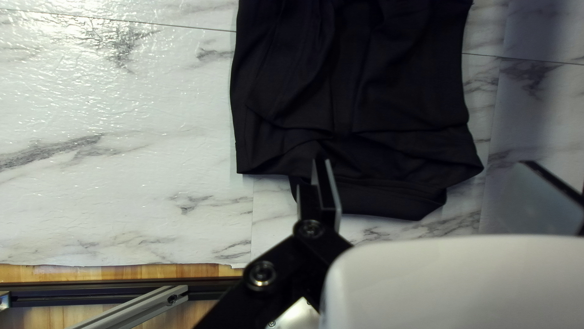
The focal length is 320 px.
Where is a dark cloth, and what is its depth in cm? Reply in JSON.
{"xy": [347, 77], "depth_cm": 37.4}
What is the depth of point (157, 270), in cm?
38.5
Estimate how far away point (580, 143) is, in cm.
44.0
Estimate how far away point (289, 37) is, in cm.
35.4
